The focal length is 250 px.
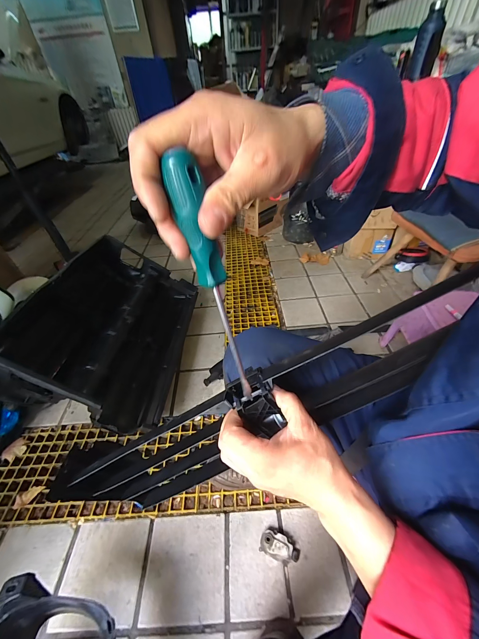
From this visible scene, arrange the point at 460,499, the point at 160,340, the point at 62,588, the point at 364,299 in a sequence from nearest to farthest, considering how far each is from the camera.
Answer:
the point at 460,499 < the point at 62,588 < the point at 160,340 < the point at 364,299

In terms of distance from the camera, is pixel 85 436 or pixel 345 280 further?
pixel 345 280

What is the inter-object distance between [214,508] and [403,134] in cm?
91.4

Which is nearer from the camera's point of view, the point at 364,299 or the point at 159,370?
the point at 159,370

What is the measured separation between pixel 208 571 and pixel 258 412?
0.631 meters

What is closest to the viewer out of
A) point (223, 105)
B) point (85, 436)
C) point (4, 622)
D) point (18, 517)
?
point (223, 105)

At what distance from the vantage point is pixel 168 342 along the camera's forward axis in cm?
115.6

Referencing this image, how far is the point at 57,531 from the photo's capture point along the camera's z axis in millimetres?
722

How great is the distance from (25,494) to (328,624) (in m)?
0.912

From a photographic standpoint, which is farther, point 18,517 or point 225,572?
point 18,517

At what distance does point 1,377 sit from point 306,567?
0.934m

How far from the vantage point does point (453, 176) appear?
0.250m

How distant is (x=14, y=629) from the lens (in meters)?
0.480

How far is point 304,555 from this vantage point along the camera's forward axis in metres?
0.649

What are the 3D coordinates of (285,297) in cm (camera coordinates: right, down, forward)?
(26.4, -12.4, 144.4)

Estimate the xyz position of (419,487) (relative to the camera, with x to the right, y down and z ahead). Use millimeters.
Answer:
(193, 180, 271)

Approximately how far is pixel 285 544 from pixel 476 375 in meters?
0.697

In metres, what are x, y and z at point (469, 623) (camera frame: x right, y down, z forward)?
(0.173, 0.228, 0.190)

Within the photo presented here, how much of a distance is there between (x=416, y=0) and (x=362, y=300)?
6.424 feet

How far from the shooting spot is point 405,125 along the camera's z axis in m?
0.241

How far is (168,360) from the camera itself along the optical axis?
1.116 m

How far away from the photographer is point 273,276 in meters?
1.616

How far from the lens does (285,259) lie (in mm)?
1711
